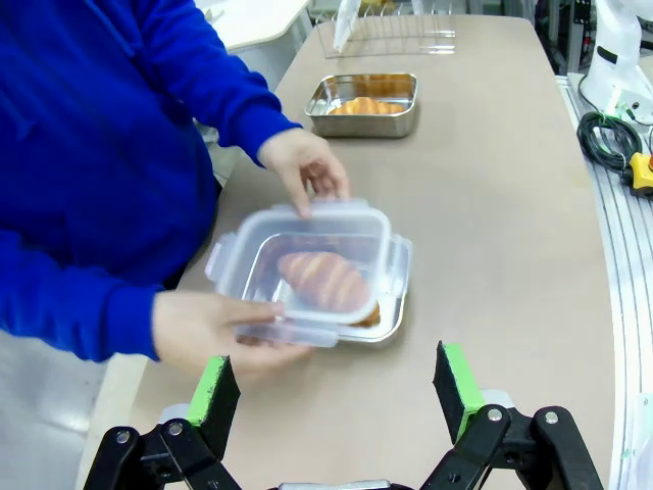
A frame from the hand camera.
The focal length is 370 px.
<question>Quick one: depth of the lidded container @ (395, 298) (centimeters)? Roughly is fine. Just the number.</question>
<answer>39</answer>
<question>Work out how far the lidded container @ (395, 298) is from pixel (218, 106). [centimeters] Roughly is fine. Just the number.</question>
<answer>31</answer>
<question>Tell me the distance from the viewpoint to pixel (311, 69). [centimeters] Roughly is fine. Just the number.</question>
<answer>78</answer>
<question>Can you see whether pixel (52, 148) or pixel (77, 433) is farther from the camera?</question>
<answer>pixel (77, 433)</answer>
